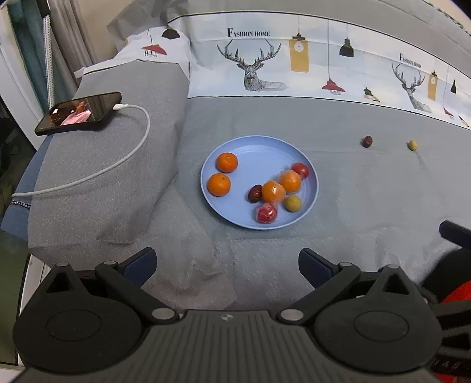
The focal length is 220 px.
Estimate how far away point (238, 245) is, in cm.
31.2
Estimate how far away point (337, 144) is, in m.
0.427
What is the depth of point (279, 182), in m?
0.349
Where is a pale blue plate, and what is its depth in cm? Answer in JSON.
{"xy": [262, 156], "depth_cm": 40.1}
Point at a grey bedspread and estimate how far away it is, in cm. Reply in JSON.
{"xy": [385, 198], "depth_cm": 34.5}
